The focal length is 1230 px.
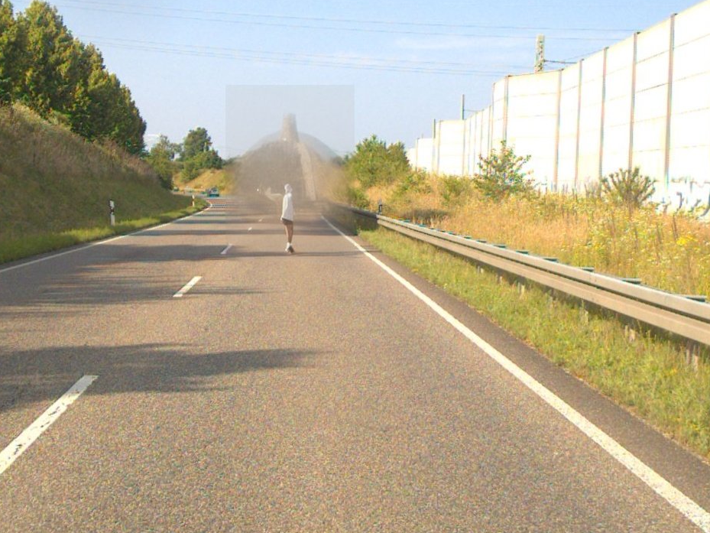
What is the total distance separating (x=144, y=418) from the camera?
8232 millimetres

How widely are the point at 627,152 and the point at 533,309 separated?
1204 inches

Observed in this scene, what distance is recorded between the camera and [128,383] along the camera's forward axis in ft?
31.9

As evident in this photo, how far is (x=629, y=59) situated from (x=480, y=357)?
3549cm

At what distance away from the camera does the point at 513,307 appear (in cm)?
1545

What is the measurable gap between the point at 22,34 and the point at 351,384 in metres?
59.8

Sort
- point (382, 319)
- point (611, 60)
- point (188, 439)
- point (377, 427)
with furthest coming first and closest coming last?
1. point (611, 60)
2. point (382, 319)
3. point (377, 427)
4. point (188, 439)

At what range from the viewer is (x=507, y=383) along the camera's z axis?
10.1 meters

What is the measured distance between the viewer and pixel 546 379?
10.3 metres

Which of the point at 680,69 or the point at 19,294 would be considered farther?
the point at 680,69

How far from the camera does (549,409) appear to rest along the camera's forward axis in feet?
29.1

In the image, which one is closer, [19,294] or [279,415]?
[279,415]

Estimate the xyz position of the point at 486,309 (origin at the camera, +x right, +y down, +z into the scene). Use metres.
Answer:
(1.71, 0.52, 16.13)

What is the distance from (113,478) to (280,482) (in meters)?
0.88

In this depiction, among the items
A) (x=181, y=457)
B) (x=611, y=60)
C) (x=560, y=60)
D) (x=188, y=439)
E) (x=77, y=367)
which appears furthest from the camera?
(x=560, y=60)

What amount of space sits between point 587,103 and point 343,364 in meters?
43.2

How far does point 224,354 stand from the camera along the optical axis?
11477mm

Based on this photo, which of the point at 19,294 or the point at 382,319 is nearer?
the point at 382,319

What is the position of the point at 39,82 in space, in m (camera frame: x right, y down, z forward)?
(-20.38, -11.33, 78.69)

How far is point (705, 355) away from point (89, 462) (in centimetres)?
595

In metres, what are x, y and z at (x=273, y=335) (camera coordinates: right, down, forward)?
(-0.87, 0.69, 13.10)

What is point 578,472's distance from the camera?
692 centimetres

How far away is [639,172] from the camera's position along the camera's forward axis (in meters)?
36.3
